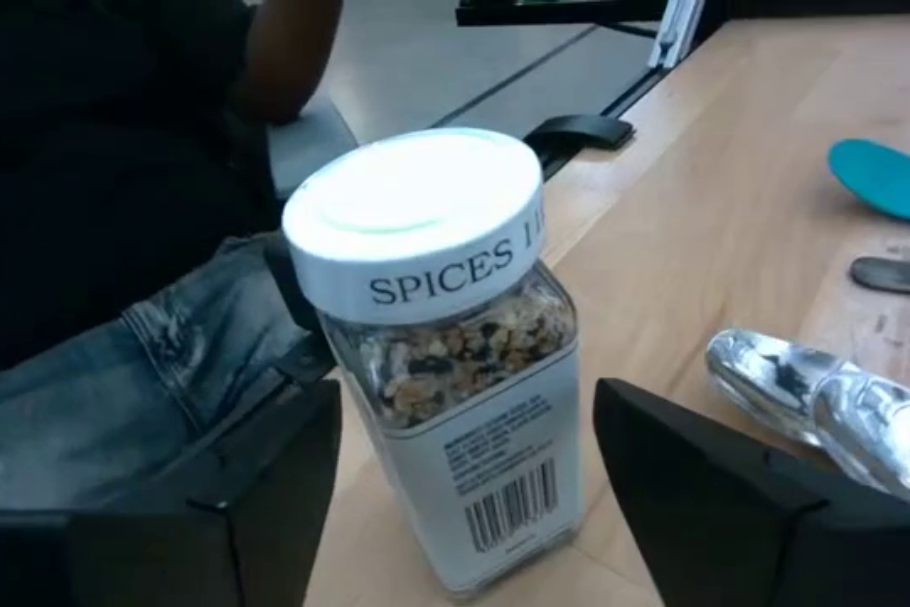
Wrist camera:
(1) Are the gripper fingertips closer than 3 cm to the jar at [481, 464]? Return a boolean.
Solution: True
